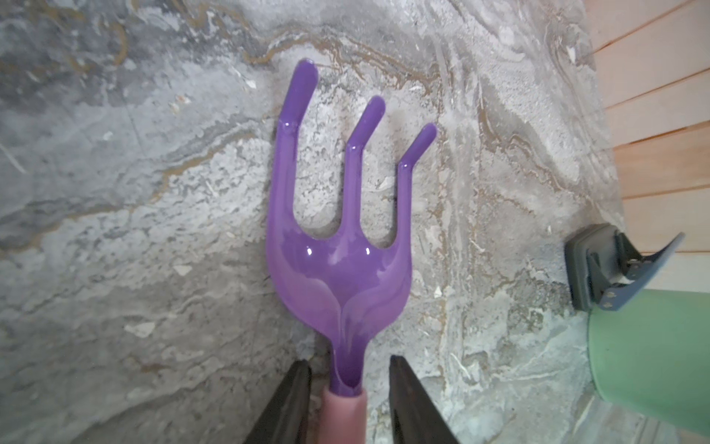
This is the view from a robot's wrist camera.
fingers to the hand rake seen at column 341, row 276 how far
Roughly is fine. about 3cm
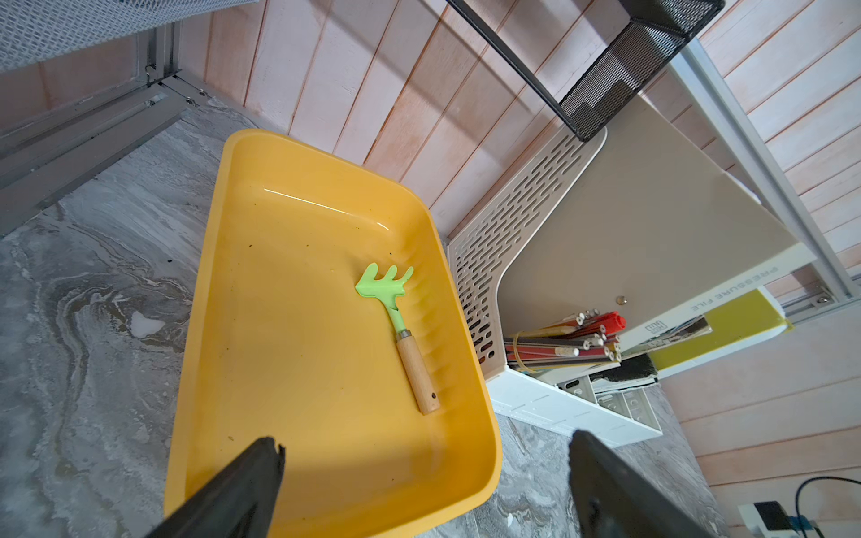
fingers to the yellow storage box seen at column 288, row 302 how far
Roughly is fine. about 25cm
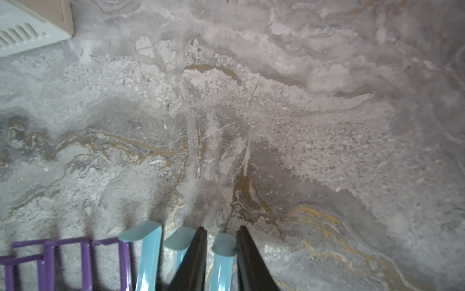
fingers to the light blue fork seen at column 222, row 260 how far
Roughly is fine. about 3cm
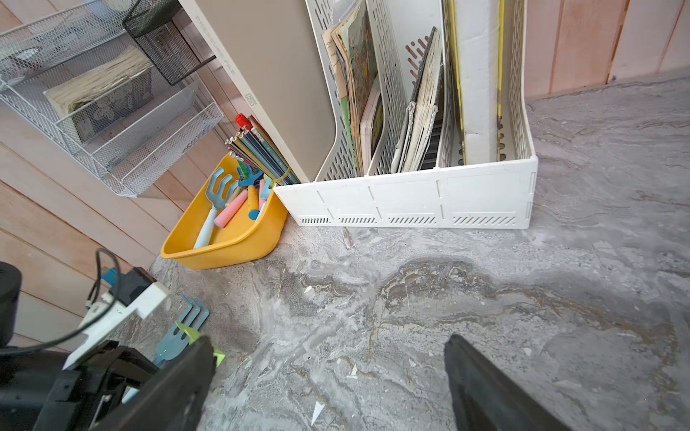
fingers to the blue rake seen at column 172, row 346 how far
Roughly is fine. about 41cm
